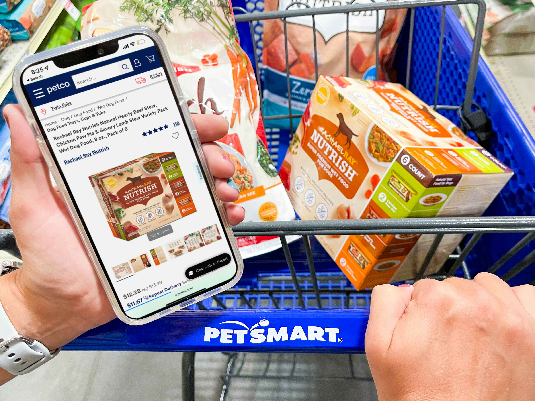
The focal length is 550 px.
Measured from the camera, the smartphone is 0.290 m away.
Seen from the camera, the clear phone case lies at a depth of 0.280 m.
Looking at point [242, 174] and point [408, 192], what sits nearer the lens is point [408, 192].
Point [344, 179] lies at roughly 0.367 m from the camera.
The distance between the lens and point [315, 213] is 0.401 m.
